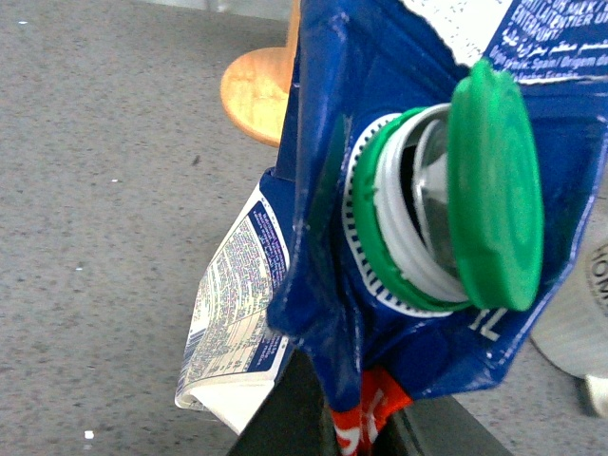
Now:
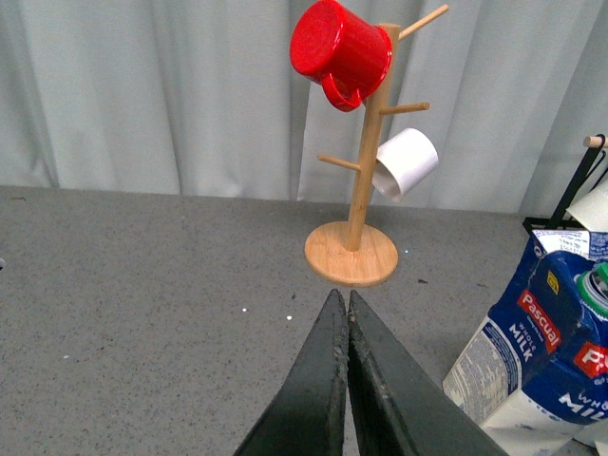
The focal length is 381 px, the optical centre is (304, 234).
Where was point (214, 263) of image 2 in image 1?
[71, 103]
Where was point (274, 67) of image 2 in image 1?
out of view
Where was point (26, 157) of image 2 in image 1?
out of view
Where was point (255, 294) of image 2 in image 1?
[134, 156]
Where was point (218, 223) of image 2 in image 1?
[85, 38]
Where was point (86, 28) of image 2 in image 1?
out of view
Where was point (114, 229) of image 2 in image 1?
out of view
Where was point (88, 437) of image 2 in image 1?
out of view
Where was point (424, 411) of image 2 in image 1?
on the gripper
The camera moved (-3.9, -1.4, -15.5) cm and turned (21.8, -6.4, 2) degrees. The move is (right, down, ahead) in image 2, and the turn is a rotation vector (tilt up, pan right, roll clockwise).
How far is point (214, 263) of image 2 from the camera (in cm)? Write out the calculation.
Same point in image 1: (71, 103)
Lens distortion: small
Corrected for the turn = (71, 103) rotated by (-21.8, 6.4, -2) degrees = (134, 262)
Shift in x = 134 - 214 = -80 px
Pixels from centre = 134 - 304 = -170 px
Depth = (focal length × move right - pixels from centre × move ahead) / shift = (381 × (-3.9) - (-170) × (-15.5)) / (-80) = (-1485.9 - 2635) / (-80) = -4120.9 / (-80) = 51.5 cm
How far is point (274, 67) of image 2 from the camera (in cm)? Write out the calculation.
Same point in image 1: out of view, so can't triangulate
Estimated depth ≈ 52.0 cm
